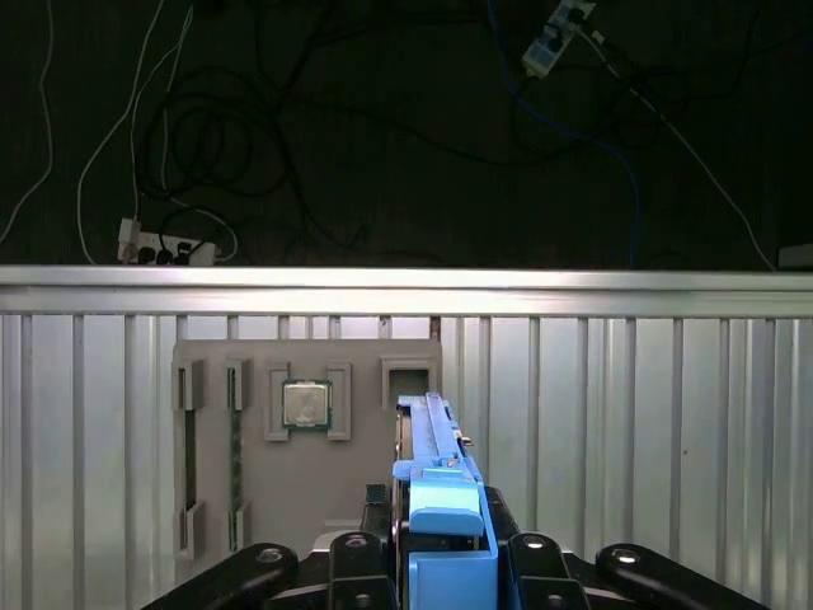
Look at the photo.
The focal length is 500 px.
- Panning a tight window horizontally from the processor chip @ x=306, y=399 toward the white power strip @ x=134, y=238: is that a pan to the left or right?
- left
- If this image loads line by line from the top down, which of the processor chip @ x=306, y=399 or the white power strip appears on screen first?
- the white power strip
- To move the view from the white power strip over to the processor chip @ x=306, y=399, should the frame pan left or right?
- right
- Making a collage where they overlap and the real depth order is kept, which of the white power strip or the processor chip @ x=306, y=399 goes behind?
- the white power strip
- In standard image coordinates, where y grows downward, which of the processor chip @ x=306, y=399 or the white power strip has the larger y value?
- the processor chip
